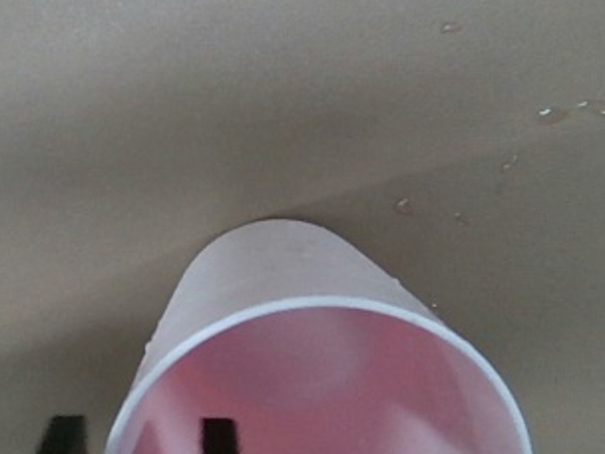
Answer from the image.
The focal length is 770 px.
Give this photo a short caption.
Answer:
Cup on a surface with water droplets
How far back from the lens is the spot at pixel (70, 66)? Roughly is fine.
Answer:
19 cm
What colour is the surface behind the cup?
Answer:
Greyish brown
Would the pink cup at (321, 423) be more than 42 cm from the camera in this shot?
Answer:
no
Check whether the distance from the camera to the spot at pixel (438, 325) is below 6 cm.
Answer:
no
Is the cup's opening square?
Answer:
No, the cup's opening is round.
